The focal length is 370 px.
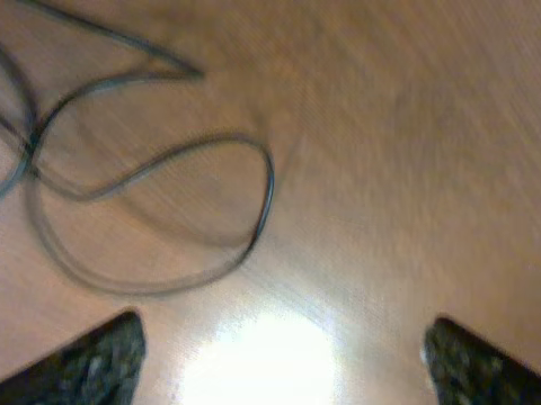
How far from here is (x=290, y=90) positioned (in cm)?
20.7

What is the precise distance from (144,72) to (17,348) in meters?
0.192

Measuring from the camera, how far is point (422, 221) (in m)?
0.247

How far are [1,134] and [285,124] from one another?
14.9 cm

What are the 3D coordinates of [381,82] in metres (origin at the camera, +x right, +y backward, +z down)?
(0.066, -0.211, -0.071)

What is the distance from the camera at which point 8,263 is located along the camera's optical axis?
0.221 meters

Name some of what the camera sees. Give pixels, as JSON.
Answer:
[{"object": "loose cable", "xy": [147, 225]}]

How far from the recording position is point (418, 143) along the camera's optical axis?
8.95 inches

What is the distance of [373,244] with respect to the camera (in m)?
0.248

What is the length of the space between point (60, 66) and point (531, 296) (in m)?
0.364

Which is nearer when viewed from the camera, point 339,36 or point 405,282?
point 339,36

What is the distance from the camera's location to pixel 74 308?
0.236 meters

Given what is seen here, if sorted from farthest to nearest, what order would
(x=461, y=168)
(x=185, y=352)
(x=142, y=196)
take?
(x=185, y=352) > (x=461, y=168) > (x=142, y=196)

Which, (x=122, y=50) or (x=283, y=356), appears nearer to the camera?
(x=122, y=50)

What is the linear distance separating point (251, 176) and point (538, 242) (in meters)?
0.227

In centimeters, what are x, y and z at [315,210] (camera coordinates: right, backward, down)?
(2.9, -23.4, 0.5)

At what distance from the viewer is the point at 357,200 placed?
0.773 ft

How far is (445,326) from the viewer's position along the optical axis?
0.282 ft
